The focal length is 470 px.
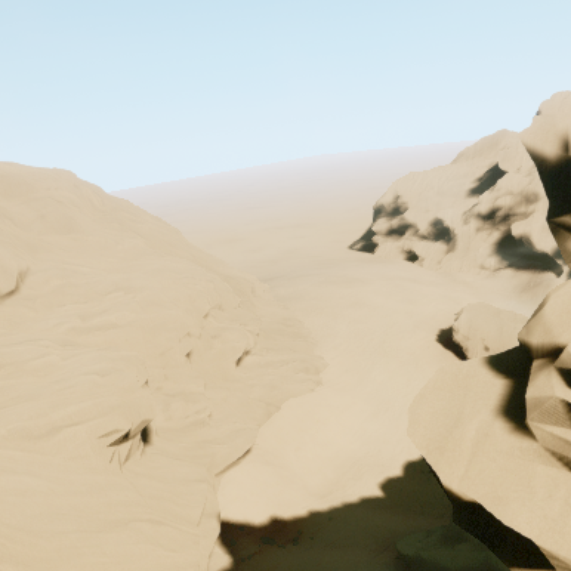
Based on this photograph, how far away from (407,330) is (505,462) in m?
46.4

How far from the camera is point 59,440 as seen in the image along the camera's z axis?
56.6 ft

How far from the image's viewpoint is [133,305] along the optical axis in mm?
28014

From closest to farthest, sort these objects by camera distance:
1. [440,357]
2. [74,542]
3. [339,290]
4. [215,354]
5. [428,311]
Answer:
[74,542] → [215,354] → [440,357] → [428,311] → [339,290]

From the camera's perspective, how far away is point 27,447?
16.5 metres

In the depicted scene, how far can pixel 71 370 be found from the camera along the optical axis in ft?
67.3

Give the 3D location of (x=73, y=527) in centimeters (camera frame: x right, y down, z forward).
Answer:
(-636, 742, 1459)

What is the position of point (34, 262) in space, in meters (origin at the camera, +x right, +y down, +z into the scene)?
(-13.58, -0.98, 28.76)

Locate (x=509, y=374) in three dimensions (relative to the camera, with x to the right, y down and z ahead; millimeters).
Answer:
(3049, 1220, 5974)

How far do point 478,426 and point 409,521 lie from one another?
2494 cm

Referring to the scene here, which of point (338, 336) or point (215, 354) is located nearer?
point (215, 354)

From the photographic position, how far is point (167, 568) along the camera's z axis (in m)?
15.5

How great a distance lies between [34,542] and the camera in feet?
44.0

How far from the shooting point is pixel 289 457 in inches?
1215

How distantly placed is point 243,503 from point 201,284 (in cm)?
1544

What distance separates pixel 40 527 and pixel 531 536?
46.6 feet

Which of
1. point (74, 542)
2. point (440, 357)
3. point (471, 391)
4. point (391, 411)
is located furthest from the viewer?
point (440, 357)

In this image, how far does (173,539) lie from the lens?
16951mm

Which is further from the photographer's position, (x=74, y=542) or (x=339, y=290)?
(x=339, y=290)

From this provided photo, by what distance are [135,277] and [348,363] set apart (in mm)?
21036

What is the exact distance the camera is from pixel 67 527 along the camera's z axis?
570 inches

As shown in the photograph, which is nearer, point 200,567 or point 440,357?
point 200,567

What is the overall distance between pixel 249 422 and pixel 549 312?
26530 millimetres
